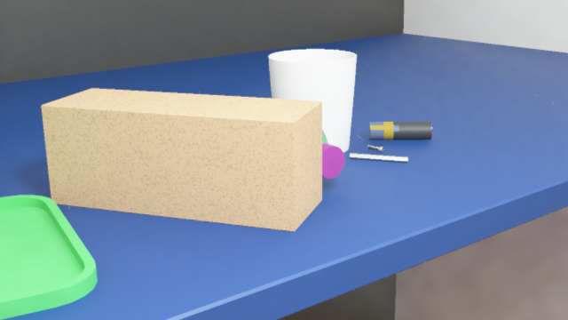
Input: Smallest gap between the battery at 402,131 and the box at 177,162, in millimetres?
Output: 207
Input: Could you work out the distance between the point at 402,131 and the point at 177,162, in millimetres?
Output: 325
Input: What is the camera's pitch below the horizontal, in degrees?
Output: 16
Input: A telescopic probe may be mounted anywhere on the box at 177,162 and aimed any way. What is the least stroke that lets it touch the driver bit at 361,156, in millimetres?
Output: 132
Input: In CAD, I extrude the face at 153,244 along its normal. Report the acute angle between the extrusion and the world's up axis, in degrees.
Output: 0
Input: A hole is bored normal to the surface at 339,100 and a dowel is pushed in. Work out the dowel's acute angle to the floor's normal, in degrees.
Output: 86
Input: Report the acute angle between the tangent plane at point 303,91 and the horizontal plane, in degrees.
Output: 86
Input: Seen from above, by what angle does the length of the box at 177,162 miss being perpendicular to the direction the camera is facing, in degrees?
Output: 19
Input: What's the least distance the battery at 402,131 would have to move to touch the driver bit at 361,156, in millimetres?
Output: 68
